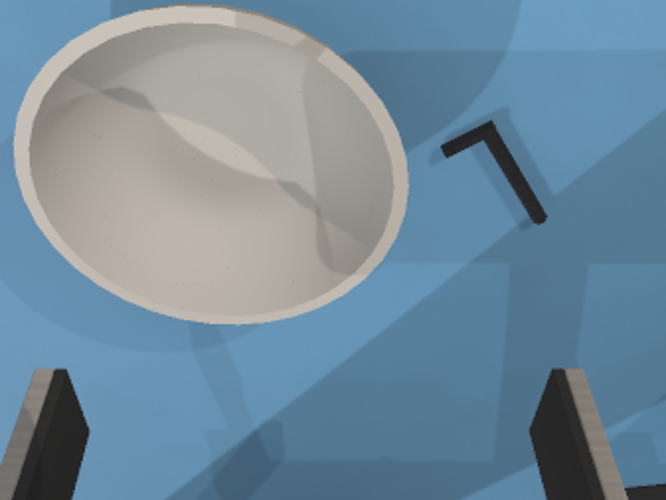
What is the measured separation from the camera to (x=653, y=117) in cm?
16.3

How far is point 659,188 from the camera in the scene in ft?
0.578

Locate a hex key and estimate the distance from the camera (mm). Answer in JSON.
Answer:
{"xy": [502, 161], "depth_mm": 167}

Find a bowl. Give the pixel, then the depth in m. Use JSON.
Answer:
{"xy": [210, 165], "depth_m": 0.168}

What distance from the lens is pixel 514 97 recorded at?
16.0 cm

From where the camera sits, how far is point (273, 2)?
145 mm

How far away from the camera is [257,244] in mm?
177
